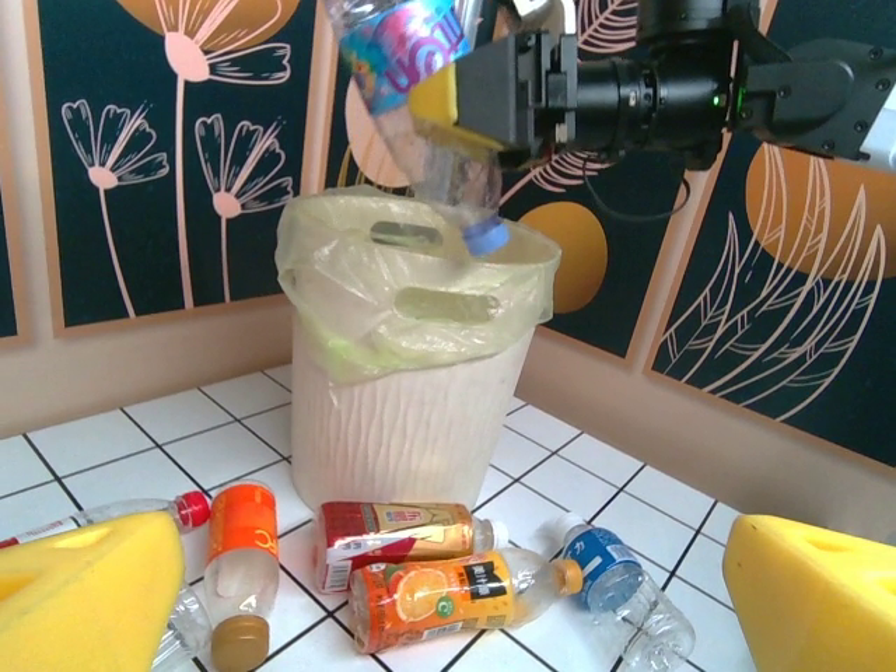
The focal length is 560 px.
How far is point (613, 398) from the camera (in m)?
0.870
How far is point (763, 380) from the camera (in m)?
0.735
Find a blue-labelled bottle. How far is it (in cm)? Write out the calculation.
Position in the image: (641, 629)
Endpoints: (591, 615), (644, 571)
Span in pixels = √((644 - 591)² + (615 - 571)²) = 69 px
Actual span ≈ 6.4 cm
Distance = focal length · actual span / span in pixels = 560 · 6.4 / 69 = 51.9 cm
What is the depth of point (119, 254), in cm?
62.5
